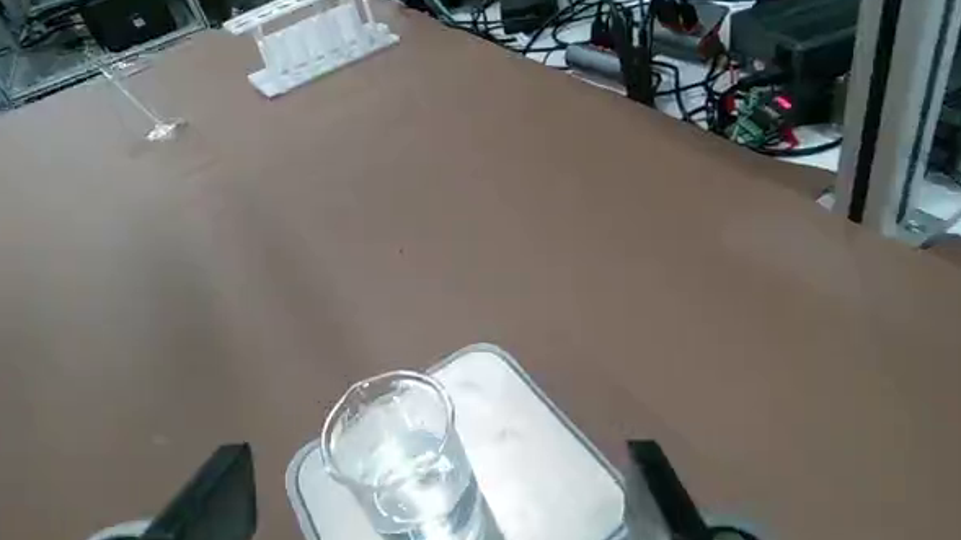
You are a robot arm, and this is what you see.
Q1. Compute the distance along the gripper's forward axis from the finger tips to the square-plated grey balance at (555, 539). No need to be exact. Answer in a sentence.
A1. The axial distance from the jaws to the square-plated grey balance at (555, 539) is 12 cm.

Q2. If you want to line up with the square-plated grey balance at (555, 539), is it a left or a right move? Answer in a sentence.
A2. To center on the square-plated grey balance at (555, 539), the arm must translate right.

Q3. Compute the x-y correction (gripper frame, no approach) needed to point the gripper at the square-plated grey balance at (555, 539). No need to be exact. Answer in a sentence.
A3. In the gripper's frame, pointing the fingers straight at the square-plated grey balance at (555, 539) calls for a shift of 4 cm right and 11 cm down.

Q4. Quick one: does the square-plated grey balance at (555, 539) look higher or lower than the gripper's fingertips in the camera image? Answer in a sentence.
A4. The square-plated grey balance at (555, 539) is lower in the camera image.

